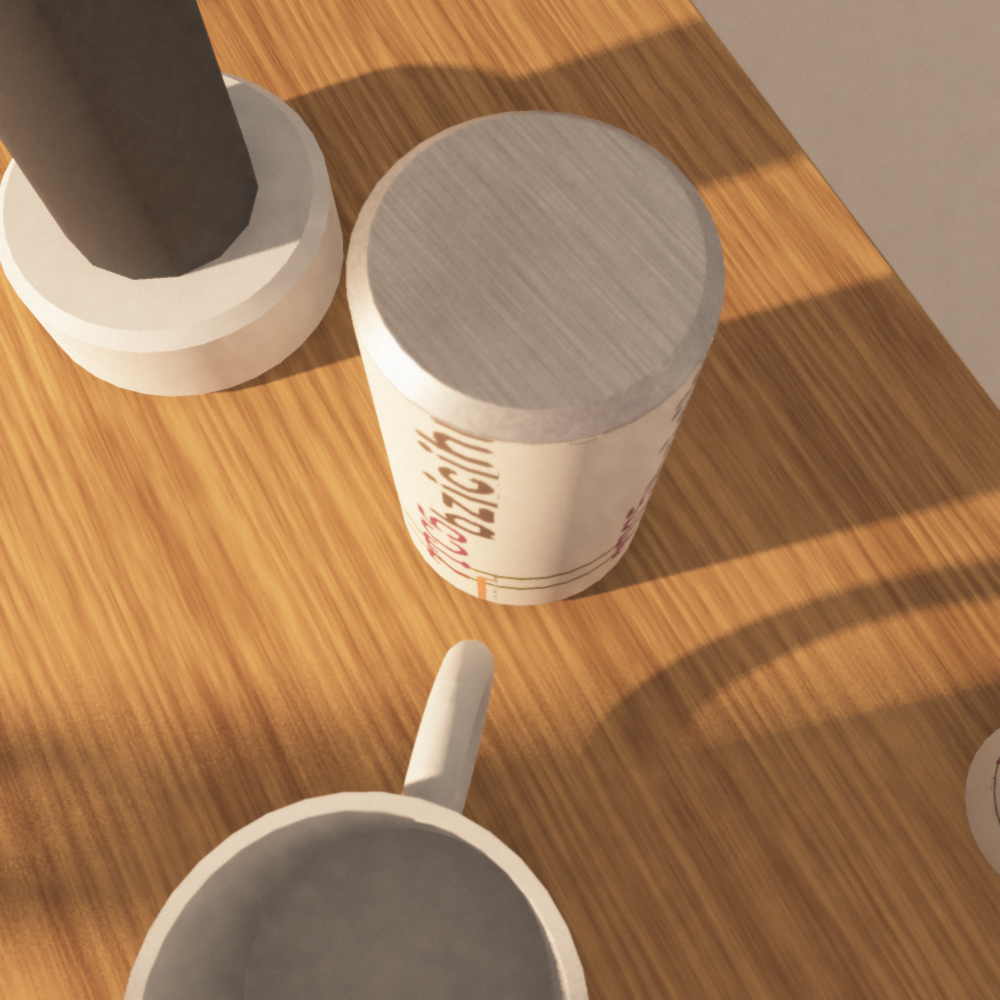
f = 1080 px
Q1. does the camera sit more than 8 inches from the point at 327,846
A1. yes

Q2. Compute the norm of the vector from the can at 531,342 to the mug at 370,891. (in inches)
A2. 5.9 inches

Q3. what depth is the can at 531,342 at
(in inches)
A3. 7.0 inches

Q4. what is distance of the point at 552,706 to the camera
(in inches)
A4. 11.0 inches

